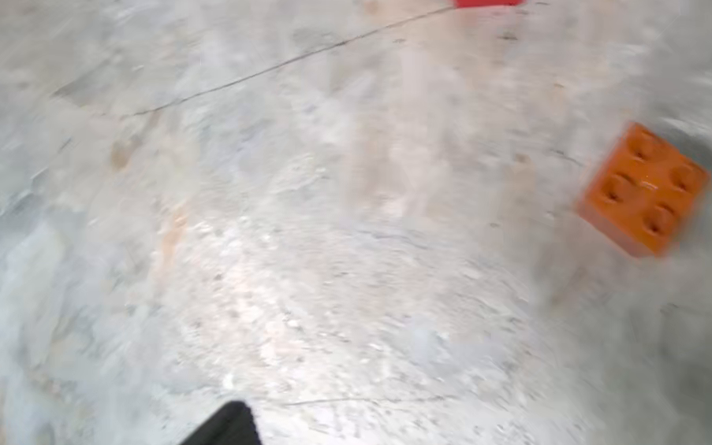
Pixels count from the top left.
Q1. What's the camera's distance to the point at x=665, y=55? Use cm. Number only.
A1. 19.5

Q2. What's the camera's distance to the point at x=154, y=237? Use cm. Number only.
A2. 25.1

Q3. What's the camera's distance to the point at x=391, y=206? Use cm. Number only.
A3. 22.3

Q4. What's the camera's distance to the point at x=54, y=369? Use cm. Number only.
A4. 25.6

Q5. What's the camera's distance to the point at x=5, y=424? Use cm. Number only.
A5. 26.0

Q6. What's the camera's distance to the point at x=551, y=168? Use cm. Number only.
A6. 20.6

